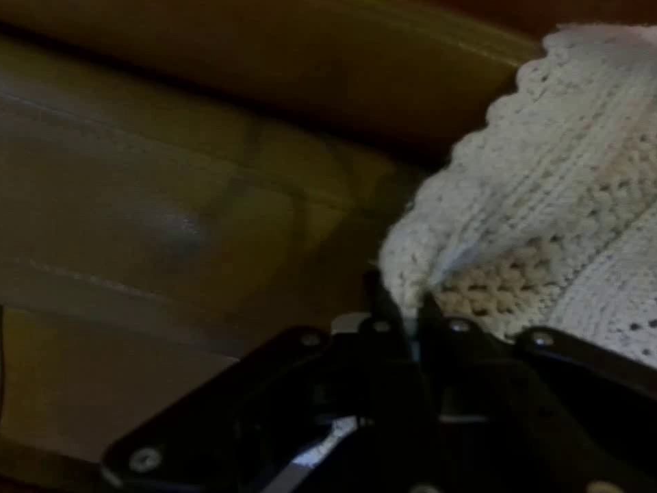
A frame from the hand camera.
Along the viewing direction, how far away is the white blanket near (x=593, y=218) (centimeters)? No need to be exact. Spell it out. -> Eighteen centimetres
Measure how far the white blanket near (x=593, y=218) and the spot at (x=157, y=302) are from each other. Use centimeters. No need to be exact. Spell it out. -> Eighteen centimetres
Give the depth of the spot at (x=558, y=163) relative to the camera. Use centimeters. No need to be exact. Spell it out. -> Eighteen centimetres
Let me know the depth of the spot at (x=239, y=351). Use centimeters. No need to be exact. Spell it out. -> Twenty-four centimetres
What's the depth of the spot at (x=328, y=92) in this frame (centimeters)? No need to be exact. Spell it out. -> Twenty-three centimetres
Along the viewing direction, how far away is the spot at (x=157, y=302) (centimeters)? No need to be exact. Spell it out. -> Twenty-three centimetres
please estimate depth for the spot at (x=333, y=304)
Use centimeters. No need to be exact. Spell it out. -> Twenty-three centimetres
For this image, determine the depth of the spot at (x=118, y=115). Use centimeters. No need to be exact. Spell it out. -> Twenty-one centimetres
